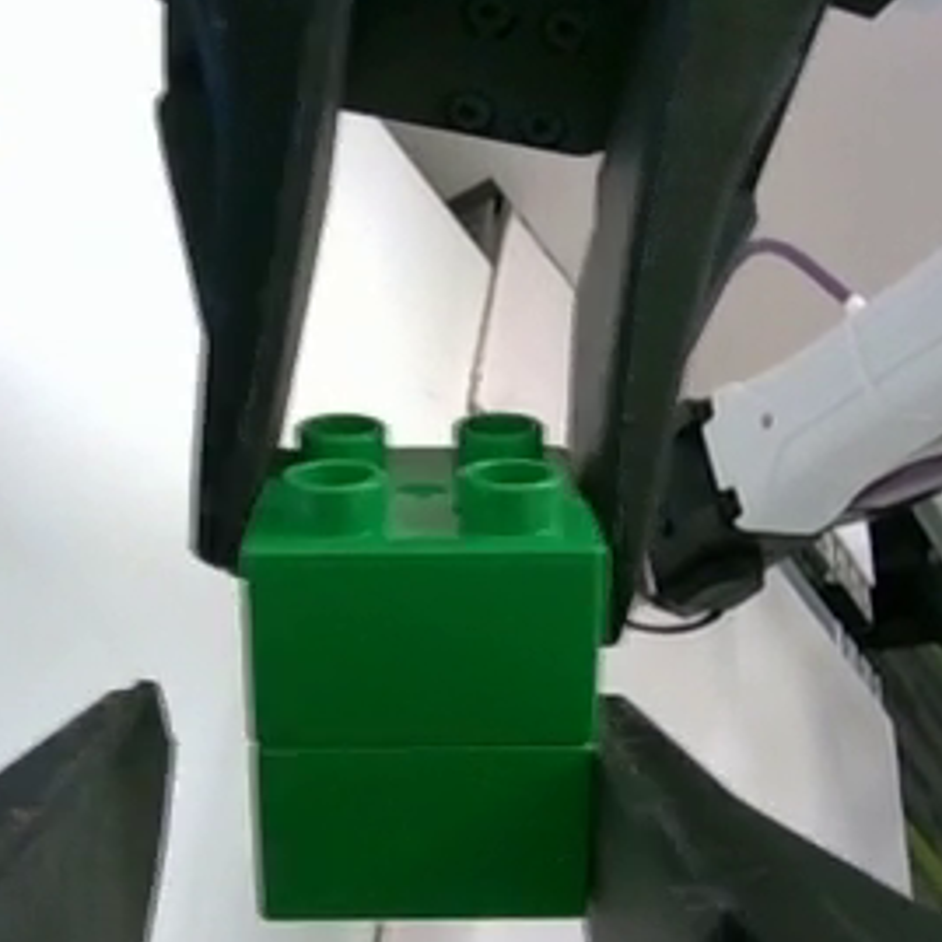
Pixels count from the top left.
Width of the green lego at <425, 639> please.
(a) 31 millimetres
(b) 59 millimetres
(a) 31 millimetres

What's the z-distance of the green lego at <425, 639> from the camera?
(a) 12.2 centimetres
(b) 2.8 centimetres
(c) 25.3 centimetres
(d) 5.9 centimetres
(a) 12.2 centimetres

